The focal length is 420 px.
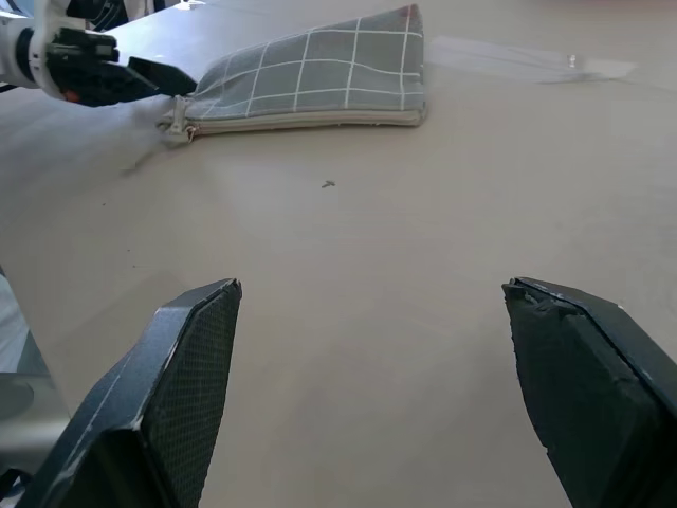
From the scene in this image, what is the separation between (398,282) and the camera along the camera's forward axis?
0.189 metres

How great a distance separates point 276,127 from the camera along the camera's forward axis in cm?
31.9

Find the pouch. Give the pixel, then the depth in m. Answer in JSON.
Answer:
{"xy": [308, 75], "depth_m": 0.311}

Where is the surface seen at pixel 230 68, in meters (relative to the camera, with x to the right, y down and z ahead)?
(-0.089, -0.159, 0.357)

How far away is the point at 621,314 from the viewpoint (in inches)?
2.84

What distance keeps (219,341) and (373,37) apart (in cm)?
30.0

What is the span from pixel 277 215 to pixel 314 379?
4.60 inches

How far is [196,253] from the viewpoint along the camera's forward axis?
23.7 centimetres

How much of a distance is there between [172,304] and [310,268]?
0.130 m

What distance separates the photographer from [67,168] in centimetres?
34.9

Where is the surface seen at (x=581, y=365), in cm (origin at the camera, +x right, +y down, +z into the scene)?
(4.1, 1.9, 6.9)

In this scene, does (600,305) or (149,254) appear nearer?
(600,305)

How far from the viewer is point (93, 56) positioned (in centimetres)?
33.2

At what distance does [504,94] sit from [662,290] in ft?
0.627

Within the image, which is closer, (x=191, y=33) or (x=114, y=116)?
(x=114, y=116)

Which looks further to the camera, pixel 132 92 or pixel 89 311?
pixel 132 92

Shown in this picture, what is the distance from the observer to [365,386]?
15.0 cm

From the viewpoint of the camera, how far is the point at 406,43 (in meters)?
0.313
